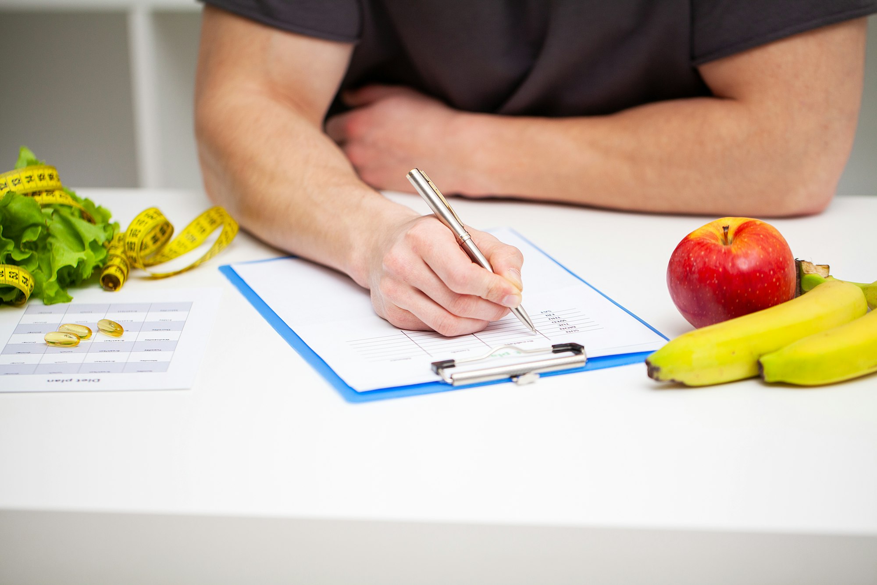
Q1. Depth to the silver ballpoint pen at pixel (457,228), please. I need it in millimetres. Leave out the unit.
A1. 748

Q2. The silver ballpoint pen at pixel (457,228) is how far from the yellow banana at pixel (754,335)? I need it in millimetres. Leave out the unit.
A2. 209

Q3. which one is more distant the spot at pixel (725,132) or the yellow banana at pixel (754,335)
A3. spot at pixel (725,132)

Q4. Let me check the distance from the spot at pixel (735,122) to the metal clip on clipboard at pixel (513,368). I need it in millimetres. Leave out the unit.
A4. 440

Q5. How far is the metal clip on clipboard at pixel (513,368) from me, looking through this camera? I need it in millimetres. Leave out the unit.
A5. 692

